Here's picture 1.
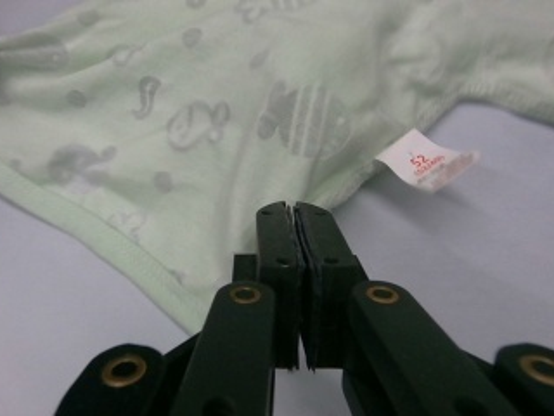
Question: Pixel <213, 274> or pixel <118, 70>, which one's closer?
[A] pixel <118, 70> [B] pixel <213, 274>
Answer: [B]

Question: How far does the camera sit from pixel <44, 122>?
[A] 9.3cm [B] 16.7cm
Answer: [B]

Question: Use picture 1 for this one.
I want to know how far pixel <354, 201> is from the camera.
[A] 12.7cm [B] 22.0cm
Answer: [A]

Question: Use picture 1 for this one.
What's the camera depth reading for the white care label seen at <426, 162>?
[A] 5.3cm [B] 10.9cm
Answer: [B]

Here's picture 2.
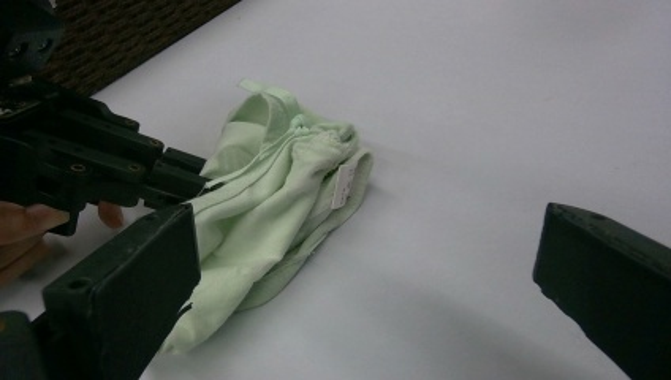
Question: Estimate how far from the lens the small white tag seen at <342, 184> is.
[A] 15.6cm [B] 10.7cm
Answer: [A]

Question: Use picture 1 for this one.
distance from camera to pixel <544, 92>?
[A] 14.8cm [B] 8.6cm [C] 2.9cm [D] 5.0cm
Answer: [A]

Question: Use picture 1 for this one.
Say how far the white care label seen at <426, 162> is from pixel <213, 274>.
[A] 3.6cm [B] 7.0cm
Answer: [B]

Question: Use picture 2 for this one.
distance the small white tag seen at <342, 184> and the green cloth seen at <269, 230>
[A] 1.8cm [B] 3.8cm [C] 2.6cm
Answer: [B]

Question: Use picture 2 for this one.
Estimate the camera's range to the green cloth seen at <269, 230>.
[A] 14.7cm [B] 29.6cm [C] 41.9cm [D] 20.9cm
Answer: [A]

